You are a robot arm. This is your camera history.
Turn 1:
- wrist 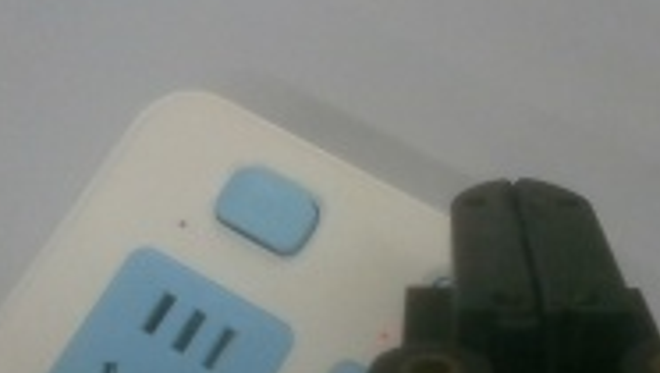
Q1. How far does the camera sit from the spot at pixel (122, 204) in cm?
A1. 14.9 centimeters.

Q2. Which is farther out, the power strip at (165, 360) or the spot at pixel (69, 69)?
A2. The spot at pixel (69, 69).

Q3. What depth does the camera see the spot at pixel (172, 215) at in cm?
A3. 14.7 centimeters.

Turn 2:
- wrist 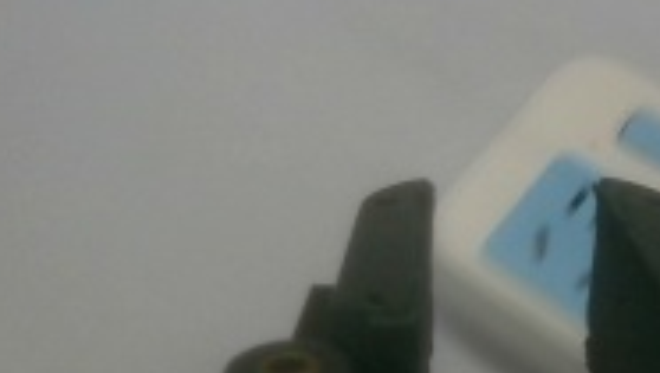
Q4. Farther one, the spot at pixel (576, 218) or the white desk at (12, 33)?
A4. The white desk at (12, 33).

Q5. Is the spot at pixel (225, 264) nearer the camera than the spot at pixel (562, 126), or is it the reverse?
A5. The spot at pixel (562, 126).

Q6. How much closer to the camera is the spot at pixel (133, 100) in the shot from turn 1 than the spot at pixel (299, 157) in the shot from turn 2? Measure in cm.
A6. 3.5 centimeters.

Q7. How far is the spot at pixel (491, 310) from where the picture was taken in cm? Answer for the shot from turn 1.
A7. 8.0 centimeters.

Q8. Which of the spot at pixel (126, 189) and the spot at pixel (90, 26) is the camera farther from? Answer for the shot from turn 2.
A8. The spot at pixel (90, 26).

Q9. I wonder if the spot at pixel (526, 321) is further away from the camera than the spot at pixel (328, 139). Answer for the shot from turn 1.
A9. Nope.

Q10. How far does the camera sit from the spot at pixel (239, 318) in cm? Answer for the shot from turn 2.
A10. 20.2 centimeters.

